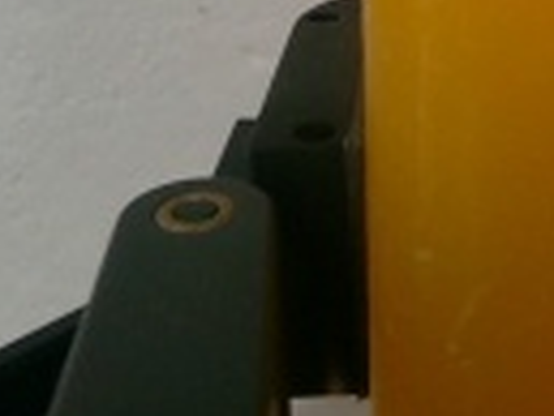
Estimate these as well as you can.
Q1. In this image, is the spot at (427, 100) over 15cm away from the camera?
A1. No

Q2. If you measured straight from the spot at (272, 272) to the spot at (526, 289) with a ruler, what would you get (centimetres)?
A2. I'd say 2.0cm.

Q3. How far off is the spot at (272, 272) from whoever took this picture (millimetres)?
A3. 72mm or so.

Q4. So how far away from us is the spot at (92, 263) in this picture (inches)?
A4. Somewhere near 5.5in.

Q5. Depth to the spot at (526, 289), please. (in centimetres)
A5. It's about 7.3cm away.

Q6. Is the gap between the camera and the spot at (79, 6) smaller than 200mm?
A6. Yes

